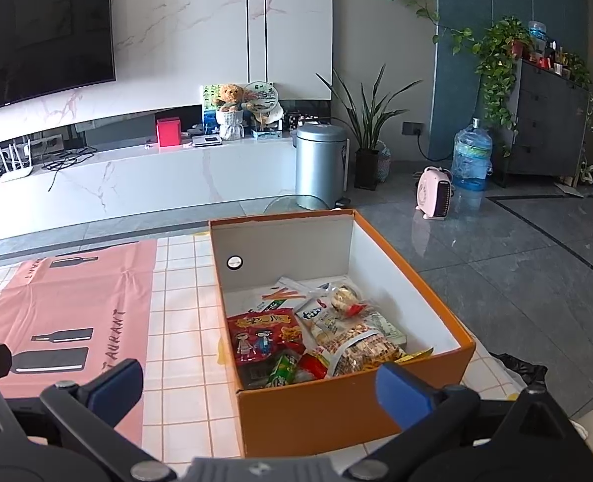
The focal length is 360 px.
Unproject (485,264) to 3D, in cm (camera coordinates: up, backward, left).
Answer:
(-8.2, -145.1, -81.4)

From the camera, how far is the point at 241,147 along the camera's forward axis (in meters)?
1.81

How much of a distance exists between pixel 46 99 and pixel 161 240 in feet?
5.14

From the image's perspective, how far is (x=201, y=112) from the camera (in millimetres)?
1930

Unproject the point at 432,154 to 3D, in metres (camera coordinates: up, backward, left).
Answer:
(0.623, -2.479, -0.965)

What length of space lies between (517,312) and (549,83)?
208.4 centimetres

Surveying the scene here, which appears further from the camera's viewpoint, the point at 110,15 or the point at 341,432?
the point at 110,15

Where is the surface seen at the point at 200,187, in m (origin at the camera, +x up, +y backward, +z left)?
(0.276, -1.824, 0.480)

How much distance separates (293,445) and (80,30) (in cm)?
192.2

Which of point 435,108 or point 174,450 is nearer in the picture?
point 174,450

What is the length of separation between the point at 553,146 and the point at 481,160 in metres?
0.93

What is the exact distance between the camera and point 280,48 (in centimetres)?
186.2

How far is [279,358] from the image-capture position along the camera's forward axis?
367mm

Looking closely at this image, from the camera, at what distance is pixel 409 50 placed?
82.35 inches

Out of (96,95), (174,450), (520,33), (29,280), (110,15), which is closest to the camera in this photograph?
(174,450)

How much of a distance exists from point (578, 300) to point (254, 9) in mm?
2082

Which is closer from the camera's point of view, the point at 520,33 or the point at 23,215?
the point at 23,215

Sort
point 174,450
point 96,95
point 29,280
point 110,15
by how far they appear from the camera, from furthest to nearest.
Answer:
1. point 96,95
2. point 110,15
3. point 29,280
4. point 174,450

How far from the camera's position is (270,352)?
0.37 metres

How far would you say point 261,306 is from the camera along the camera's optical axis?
497mm

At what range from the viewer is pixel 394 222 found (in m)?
1.77

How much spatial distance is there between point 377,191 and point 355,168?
183 millimetres

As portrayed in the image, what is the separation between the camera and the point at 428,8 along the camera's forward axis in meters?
1.97
